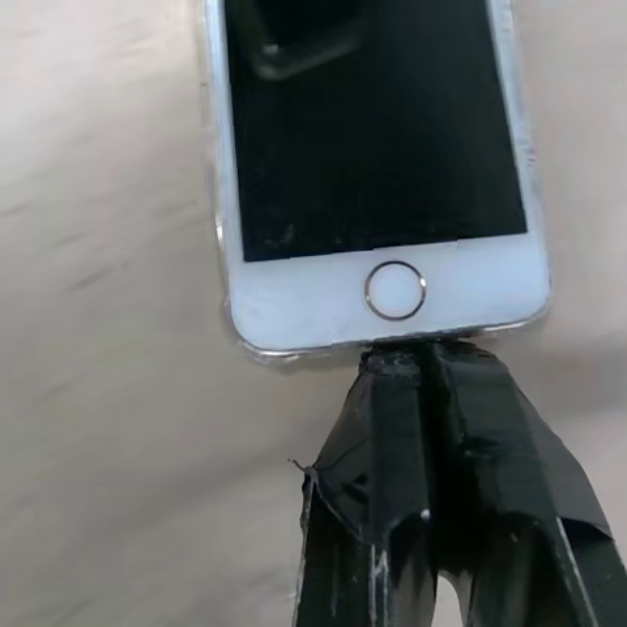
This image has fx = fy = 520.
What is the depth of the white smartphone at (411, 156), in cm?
9.7
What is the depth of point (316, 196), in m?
0.092
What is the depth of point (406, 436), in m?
0.064
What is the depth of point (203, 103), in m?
0.099
